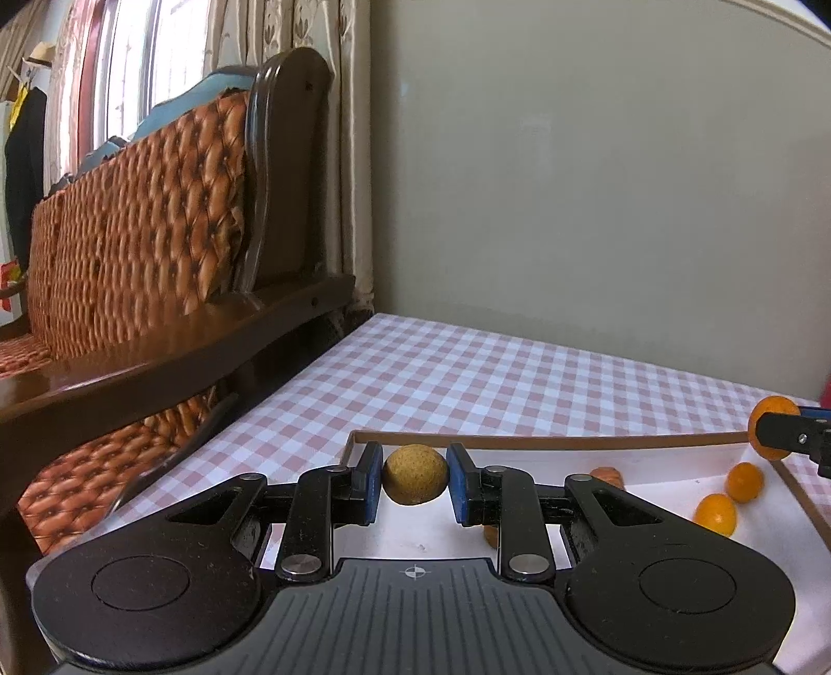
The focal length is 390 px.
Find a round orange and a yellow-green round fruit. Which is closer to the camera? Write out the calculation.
Round orange: pixel (716, 509), depth: about 18.5 cm
Yellow-green round fruit: pixel (414, 476), depth: about 12.9 cm
Compare the depths: 12.9 < 18.5
Closer to the camera: yellow-green round fruit
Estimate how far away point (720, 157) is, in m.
0.321
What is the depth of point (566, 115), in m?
0.393
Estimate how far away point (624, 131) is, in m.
0.370
